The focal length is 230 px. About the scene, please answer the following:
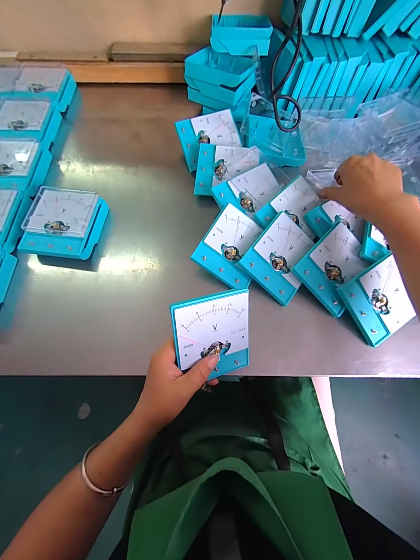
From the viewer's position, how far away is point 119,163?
455mm

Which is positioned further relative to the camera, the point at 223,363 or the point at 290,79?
the point at 290,79

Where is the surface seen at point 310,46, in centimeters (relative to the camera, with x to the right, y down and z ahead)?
(18.1, -42.0, 41.5)

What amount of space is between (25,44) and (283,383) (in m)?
0.943

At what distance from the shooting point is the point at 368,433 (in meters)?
0.964

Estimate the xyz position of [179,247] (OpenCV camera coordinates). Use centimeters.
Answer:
(-5.1, -5.4, 39.1)

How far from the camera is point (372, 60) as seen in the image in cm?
40.9

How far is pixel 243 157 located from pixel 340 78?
0.240 metres

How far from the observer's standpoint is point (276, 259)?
13.64 inches

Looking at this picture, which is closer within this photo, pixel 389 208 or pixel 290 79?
pixel 389 208

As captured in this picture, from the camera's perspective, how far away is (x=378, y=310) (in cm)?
32.8

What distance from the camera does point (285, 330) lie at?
0.344 m

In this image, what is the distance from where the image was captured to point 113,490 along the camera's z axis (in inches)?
10.32

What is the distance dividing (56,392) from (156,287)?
936mm

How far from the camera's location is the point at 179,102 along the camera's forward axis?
50.9 centimetres

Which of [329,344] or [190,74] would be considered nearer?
[329,344]

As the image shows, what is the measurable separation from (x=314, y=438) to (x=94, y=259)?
1.722 feet

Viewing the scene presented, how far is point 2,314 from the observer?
0.356m

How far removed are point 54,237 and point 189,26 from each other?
20.94 inches

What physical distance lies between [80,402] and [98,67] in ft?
3.716

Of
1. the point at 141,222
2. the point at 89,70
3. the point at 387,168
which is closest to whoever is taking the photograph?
the point at 387,168

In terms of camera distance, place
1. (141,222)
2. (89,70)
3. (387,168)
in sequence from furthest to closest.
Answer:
(89,70), (141,222), (387,168)

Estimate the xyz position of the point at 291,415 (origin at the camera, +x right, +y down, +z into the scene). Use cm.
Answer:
(16.7, 27.8, 47.2)
